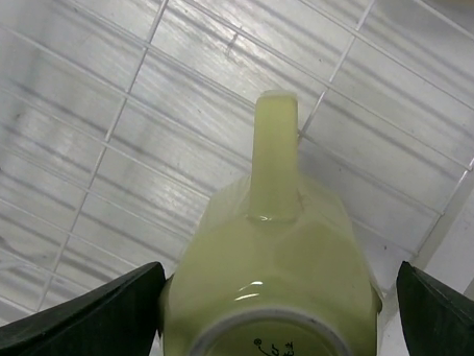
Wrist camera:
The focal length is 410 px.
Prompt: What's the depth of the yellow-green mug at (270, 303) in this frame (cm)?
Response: 10.4 cm

